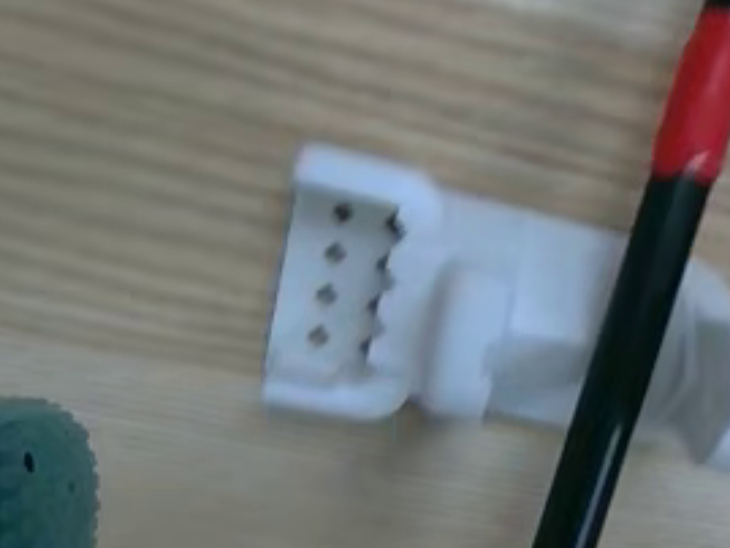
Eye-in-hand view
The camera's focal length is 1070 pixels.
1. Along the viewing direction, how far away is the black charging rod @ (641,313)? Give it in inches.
About 7 inches
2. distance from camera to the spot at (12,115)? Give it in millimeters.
About 222 millimeters
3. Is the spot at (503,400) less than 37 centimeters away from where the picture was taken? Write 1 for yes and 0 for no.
1
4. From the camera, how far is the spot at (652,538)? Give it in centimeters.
About 22 centimeters
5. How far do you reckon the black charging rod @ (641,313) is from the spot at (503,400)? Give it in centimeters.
About 4 centimeters
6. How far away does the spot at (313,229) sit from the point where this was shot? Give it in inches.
About 9 inches
